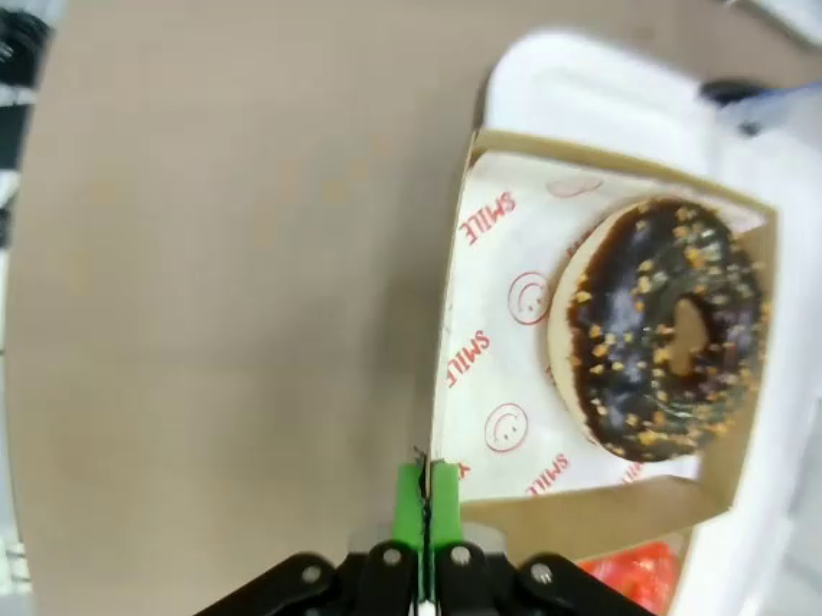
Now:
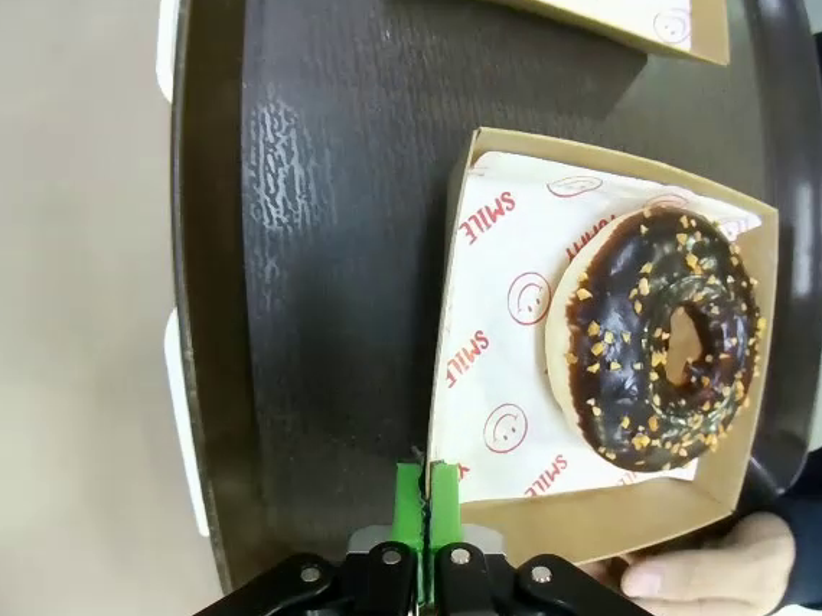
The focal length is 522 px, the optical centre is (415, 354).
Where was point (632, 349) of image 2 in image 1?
moved
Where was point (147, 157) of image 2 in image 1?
out of view
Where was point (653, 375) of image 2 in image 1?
moved
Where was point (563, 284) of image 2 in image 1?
moved
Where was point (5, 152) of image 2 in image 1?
out of view
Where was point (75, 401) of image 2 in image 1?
[307, 140]
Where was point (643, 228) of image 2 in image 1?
moved
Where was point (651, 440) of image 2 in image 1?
moved
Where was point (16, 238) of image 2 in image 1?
out of view
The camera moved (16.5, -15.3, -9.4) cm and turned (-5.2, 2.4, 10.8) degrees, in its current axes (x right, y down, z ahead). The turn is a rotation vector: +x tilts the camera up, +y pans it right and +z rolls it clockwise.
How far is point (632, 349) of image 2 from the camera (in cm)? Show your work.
Same point in image 1: it moved, so can't triangulate
Estimated depth ≈ 15.4 cm
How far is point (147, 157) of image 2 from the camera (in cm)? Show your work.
Same point in image 1: out of view, so can't triangulate
Estimated depth ≈ 31.2 cm
